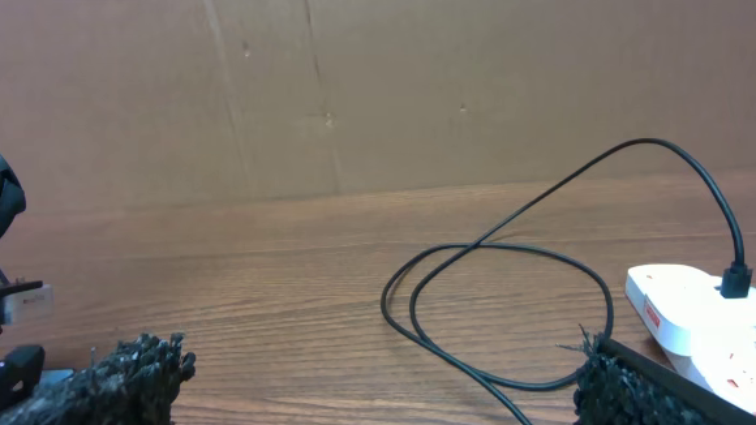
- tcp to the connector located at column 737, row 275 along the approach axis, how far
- Roughly 6.6 inches.
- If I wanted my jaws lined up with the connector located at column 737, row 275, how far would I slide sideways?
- Right by 9.3 inches.
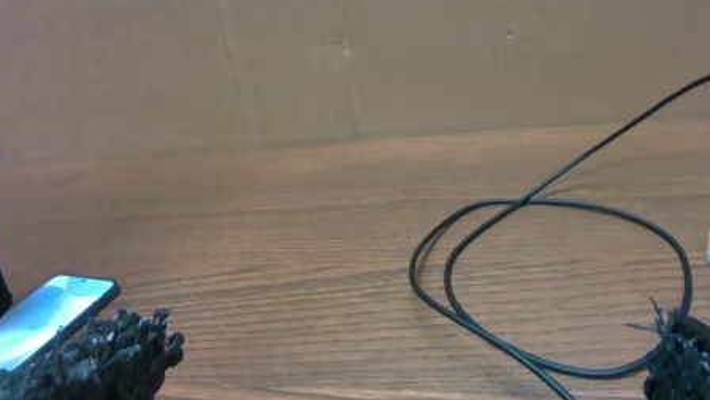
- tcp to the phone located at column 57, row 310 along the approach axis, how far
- Roughly 9.3 inches.
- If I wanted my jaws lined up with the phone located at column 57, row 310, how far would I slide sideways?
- Left by 11.0 inches.
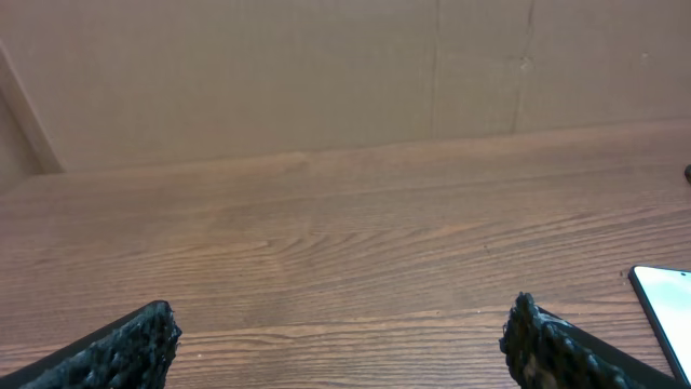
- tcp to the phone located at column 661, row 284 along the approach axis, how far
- Roughly 6.2 inches.
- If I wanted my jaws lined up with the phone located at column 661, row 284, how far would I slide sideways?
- Right by 10.3 inches.
